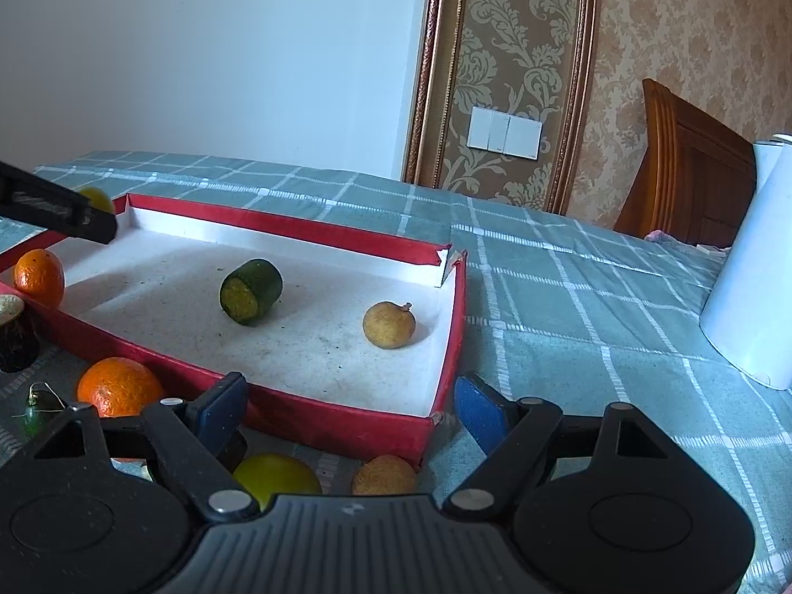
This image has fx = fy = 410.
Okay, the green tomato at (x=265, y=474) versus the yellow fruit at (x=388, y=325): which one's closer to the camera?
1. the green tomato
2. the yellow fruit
1
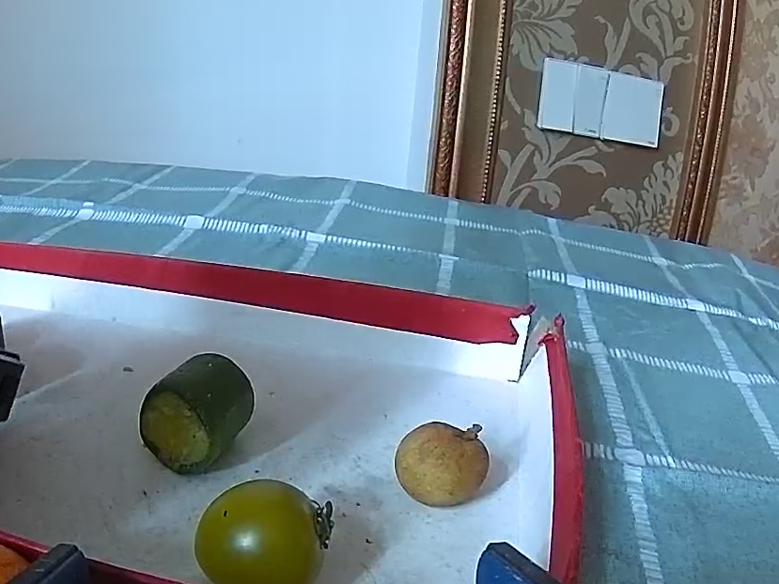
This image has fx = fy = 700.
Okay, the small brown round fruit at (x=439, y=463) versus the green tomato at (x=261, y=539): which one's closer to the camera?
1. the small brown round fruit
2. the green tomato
2
